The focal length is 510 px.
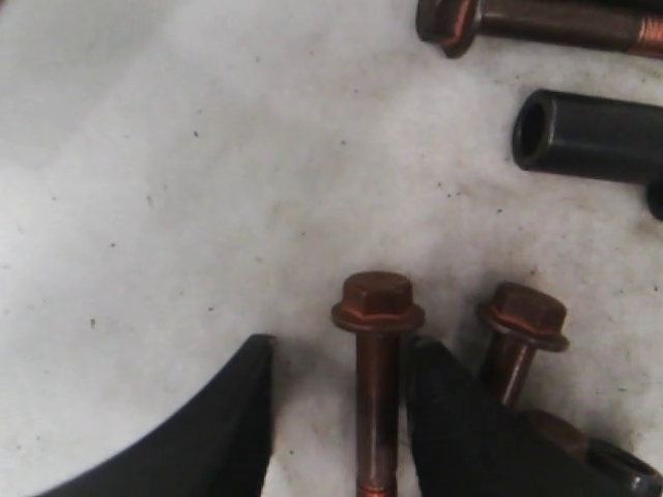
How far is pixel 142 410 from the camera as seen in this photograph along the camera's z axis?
121mm

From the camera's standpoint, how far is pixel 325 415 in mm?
124

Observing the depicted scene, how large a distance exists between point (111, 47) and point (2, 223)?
0.150 ft

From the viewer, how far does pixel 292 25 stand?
115 millimetres

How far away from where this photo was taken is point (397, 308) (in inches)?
4.23

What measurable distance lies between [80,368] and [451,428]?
85mm

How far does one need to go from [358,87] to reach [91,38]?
0.06 metres

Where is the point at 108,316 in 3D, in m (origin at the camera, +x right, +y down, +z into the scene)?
(-0.051, 0.021, 0.118)

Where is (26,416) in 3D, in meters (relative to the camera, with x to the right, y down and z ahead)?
(-0.071, 0.044, 0.119)

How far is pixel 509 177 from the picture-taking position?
0.399 ft

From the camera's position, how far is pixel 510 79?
11.9 cm

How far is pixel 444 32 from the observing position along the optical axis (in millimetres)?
105

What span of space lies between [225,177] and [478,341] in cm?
7.2

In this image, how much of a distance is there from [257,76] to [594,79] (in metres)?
0.08

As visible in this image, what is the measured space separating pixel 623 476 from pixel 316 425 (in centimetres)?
7.1

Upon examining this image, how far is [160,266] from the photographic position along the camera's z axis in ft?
0.39

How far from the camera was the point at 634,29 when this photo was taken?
111 mm

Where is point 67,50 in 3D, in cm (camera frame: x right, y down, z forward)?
(-5.7, -3.8, 11.2)
